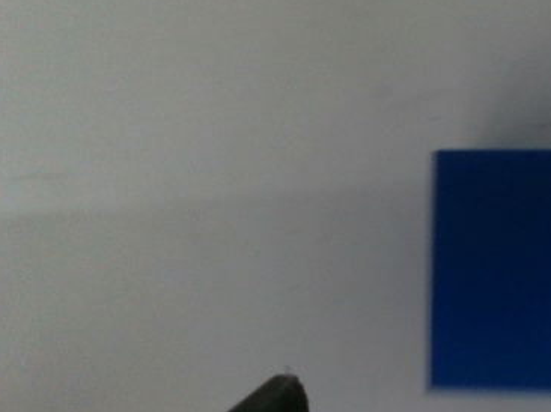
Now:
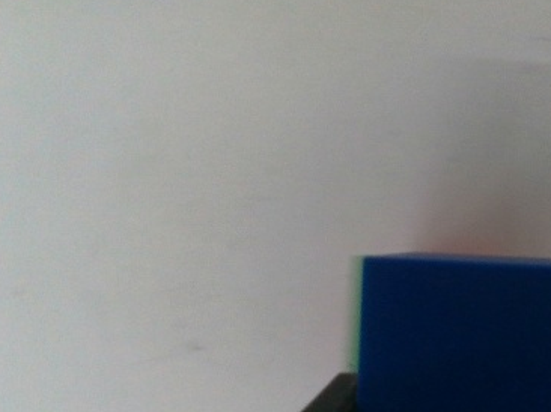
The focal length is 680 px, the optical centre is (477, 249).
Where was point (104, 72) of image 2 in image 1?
out of view
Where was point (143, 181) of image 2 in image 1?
out of view
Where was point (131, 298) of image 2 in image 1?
out of view
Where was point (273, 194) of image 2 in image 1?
out of view
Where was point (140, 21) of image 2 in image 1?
out of view
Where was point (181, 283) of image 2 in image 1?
out of view
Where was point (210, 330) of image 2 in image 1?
out of view
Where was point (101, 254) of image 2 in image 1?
out of view
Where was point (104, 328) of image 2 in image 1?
out of view
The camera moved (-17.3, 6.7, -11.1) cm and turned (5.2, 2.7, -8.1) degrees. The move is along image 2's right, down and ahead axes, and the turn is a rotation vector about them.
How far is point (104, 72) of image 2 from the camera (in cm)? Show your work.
In image 1: out of view, so can't triangulate
Depth ≈ 31.3 cm
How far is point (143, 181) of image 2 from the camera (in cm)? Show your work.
In image 1: out of view, so can't triangulate
Depth ≈ 31.1 cm
